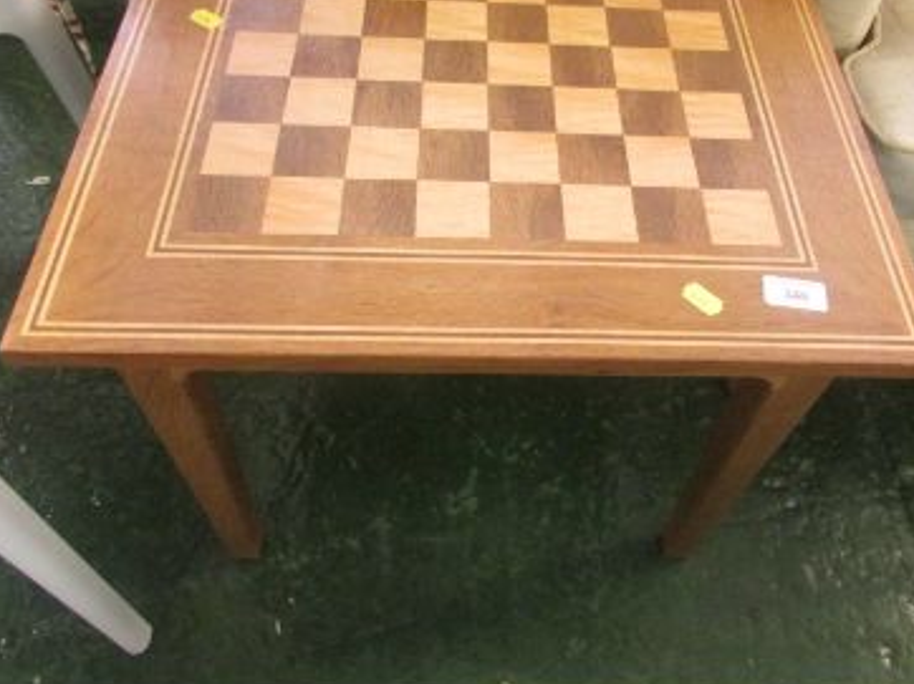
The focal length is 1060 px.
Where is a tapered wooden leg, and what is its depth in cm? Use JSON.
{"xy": [200, 450], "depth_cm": 77.8}
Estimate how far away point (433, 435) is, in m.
1.049
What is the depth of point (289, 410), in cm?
105.6
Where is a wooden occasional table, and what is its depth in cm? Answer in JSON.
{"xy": [465, 160], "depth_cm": 74.2}
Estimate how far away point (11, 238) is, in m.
1.164
